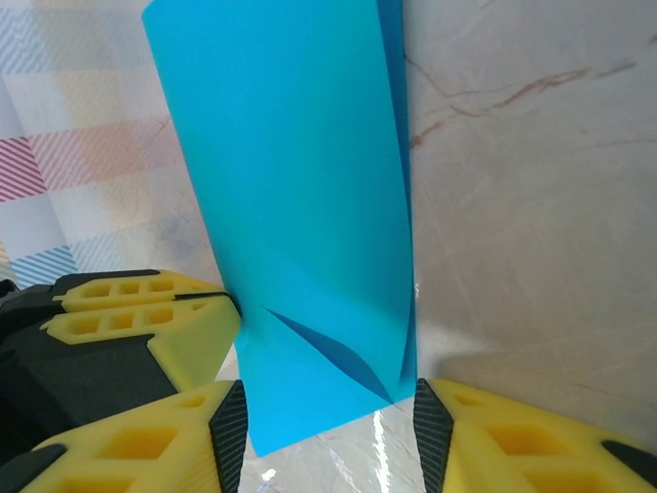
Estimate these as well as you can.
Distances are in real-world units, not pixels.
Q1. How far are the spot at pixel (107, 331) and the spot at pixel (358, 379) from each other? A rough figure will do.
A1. about 0.09 metres

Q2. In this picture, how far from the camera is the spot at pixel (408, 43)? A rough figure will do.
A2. about 0.07 metres

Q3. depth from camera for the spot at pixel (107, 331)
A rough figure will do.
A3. about 0.13 metres

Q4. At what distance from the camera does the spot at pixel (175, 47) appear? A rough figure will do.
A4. about 0.12 metres

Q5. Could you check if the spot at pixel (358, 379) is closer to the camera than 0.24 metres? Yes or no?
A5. yes

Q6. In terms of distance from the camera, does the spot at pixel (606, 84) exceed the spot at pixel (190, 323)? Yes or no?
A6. no

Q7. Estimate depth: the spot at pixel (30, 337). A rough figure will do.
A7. about 0.13 metres

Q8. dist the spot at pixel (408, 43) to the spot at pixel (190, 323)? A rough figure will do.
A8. about 0.11 metres

